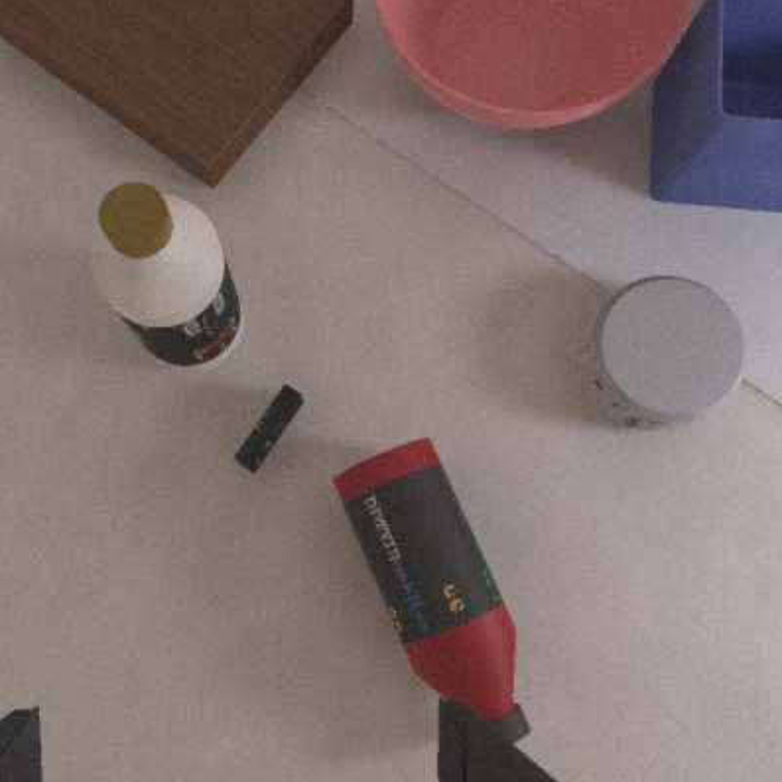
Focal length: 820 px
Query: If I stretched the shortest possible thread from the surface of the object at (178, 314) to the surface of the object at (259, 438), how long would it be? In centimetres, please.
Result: 4.2 cm
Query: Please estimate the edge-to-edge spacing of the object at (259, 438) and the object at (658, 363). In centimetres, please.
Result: 16.3 cm
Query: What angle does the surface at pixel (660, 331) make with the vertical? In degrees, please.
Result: 90 degrees
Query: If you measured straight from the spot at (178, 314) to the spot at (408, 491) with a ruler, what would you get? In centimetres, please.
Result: 14.6 cm
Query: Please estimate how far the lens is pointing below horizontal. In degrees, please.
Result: 76 degrees
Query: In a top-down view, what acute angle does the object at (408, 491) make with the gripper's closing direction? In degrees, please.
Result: 68 degrees
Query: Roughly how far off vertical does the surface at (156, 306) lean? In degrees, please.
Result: 31 degrees
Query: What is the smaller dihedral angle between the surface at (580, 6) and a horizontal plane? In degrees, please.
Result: 45 degrees
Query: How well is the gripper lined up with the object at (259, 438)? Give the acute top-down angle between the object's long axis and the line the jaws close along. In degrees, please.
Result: 55 degrees
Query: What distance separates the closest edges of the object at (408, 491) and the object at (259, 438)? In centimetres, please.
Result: 4.2 cm
